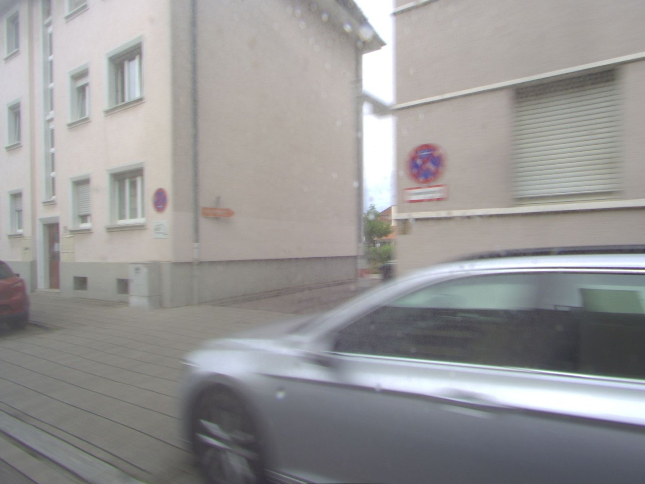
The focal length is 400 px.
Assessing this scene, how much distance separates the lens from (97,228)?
457 inches

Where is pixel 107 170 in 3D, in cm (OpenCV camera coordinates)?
(-594, -189, 1128)

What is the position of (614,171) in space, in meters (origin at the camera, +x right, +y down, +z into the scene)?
(3.50, -0.81, 4.61)

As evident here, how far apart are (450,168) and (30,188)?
14653mm

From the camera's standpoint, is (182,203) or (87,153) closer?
(182,203)

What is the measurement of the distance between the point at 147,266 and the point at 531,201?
8.28 metres

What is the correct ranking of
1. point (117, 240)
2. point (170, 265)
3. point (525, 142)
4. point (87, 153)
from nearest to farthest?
1. point (525, 142)
2. point (170, 265)
3. point (117, 240)
4. point (87, 153)

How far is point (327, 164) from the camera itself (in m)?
15.1

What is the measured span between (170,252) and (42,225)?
731 cm

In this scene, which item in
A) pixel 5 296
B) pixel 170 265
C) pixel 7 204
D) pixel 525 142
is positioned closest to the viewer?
pixel 525 142

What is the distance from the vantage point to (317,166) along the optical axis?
1460 centimetres

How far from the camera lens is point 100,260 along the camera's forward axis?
11.5 meters

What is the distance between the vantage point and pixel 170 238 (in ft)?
31.8

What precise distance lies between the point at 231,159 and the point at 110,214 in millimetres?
3678

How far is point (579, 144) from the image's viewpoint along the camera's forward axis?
190 inches

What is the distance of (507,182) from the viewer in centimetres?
516

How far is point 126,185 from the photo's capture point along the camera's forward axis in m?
11.6

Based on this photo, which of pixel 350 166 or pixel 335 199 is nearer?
pixel 335 199

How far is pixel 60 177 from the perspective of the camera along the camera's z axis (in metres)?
13.2

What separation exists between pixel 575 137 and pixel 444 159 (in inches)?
63.8

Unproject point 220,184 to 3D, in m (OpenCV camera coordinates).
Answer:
(-2.73, -1.49, 10.81)

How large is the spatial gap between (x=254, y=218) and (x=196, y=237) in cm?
223

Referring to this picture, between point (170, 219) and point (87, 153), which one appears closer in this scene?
point (170, 219)
